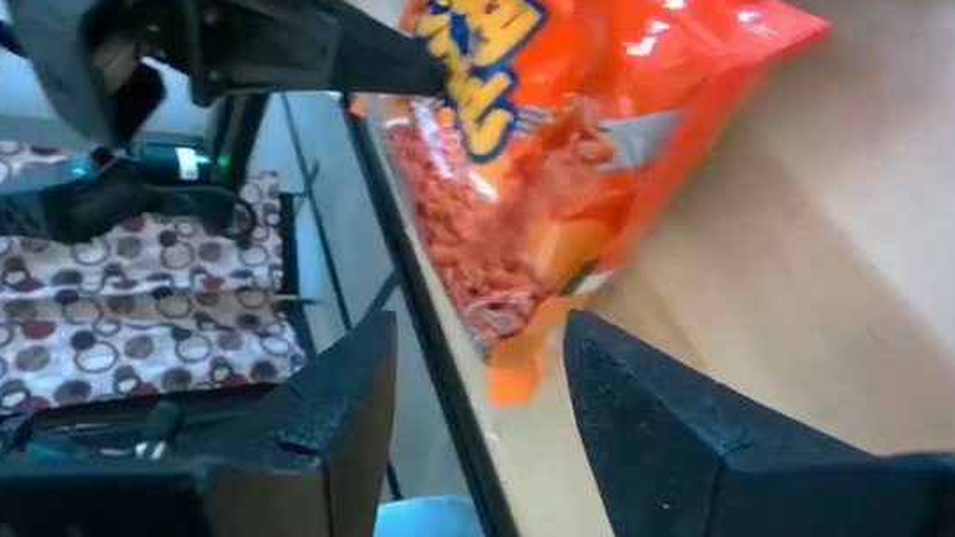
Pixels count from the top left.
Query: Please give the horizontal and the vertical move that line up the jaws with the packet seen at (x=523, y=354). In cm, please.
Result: right: 1.6 centimeters, then down: 4.1 centimeters
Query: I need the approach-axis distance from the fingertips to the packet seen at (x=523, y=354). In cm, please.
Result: 6.4 centimeters
